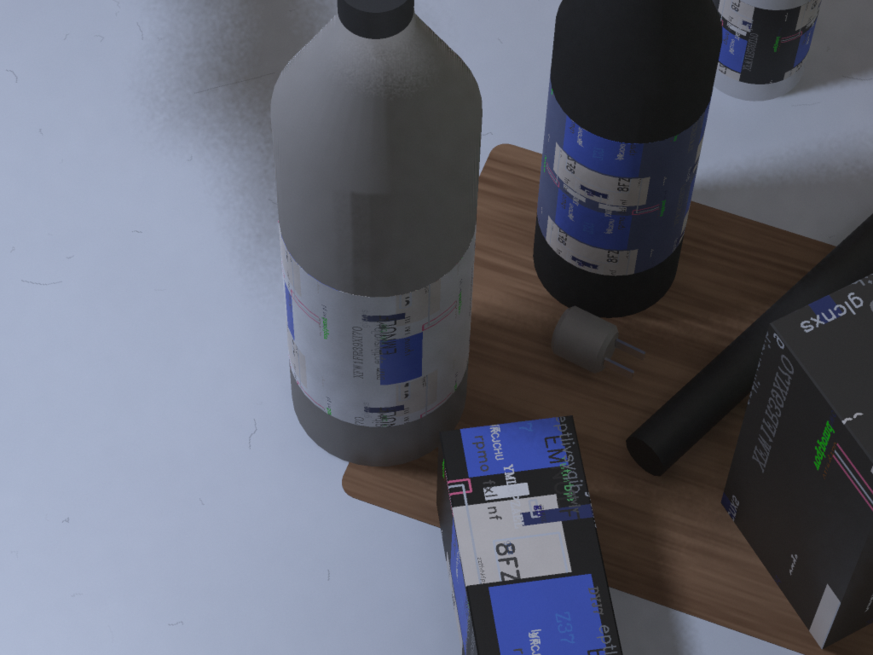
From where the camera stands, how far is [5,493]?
109.0cm

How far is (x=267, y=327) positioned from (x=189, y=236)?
70mm

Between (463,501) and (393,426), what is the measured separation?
2.90 inches

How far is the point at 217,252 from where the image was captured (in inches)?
45.93

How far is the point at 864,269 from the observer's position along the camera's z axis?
114.1cm

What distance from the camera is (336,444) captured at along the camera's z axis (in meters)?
1.092

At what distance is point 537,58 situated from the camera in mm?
1238

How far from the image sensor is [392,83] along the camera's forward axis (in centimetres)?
88.0

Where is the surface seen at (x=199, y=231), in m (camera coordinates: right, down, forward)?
(-0.124, -0.050, 1.173)

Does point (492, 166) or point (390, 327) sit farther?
point (492, 166)

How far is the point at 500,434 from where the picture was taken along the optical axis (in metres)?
1.028

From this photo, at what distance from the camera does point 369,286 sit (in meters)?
0.962

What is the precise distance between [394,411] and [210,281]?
15.5 centimetres

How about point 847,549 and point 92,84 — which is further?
point 92,84

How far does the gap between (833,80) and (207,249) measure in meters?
0.358

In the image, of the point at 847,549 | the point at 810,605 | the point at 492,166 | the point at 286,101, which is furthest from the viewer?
the point at 492,166

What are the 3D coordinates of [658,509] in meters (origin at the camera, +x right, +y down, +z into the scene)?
(0.109, 0.089, 1.091)

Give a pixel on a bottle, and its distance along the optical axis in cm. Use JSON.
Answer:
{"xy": [377, 230], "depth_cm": 92.6}
